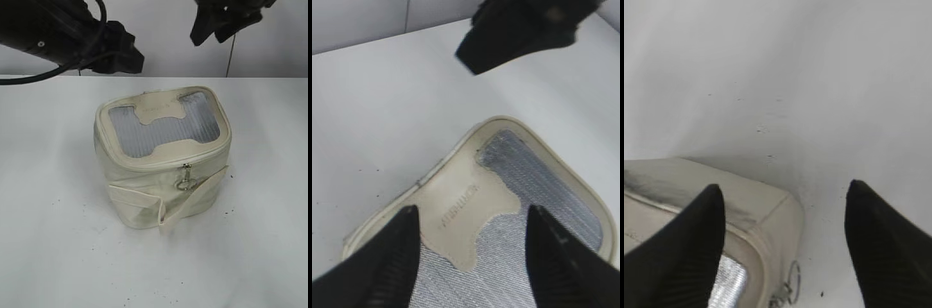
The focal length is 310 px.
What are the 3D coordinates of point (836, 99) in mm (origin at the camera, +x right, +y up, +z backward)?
(55, 52, -294)

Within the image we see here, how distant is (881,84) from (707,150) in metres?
0.184

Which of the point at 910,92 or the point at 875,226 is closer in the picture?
the point at 875,226

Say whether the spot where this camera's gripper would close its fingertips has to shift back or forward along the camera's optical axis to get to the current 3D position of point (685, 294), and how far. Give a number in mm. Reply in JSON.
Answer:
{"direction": "back", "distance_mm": 42}

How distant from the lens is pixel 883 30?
282 mm

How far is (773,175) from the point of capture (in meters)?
0.312

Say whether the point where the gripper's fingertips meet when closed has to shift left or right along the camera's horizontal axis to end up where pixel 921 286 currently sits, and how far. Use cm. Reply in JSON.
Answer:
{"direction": "right", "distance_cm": 2.5}

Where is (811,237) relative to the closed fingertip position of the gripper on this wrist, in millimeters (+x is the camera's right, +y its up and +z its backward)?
(29, -58, -182)

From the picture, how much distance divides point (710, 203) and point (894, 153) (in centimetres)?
22.1

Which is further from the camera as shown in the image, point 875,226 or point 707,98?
point 707,98

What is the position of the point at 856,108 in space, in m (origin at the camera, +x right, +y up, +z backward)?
(0.073, 0.042, -0.290)

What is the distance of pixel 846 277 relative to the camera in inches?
11.70

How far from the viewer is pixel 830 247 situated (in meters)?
0.300

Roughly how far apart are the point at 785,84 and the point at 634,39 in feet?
0.584

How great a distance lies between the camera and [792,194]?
307mm

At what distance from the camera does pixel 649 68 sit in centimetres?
34.4

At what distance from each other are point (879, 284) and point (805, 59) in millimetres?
248

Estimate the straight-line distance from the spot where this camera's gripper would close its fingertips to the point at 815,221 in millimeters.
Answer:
189

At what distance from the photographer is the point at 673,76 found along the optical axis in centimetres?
33.7

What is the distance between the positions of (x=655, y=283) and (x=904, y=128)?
0.260m

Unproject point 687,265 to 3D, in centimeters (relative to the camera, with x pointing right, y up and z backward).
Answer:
(-2.3, -2.8, -8.2)

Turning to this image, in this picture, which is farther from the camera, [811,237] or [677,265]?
[811,237]

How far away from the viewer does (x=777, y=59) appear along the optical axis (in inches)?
12.08

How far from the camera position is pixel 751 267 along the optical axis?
6.63 inches

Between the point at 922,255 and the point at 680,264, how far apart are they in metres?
0.056
